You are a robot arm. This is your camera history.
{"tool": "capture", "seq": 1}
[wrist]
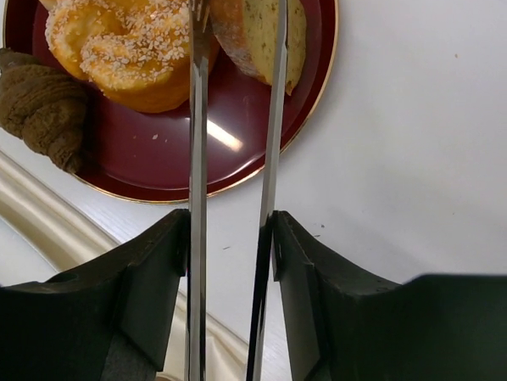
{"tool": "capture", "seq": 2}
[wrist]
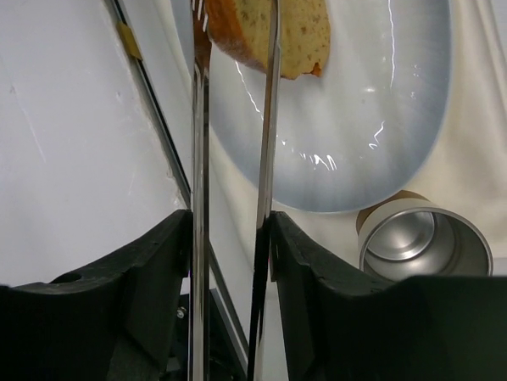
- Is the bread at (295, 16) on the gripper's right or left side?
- Hmm, right.
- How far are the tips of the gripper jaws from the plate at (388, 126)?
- About 0.172 m from the plate at (388, 126).
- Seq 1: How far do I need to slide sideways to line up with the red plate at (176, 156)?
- My estimate is 0.056 m left.
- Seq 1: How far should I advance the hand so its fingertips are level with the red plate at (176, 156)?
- 0.129 m.
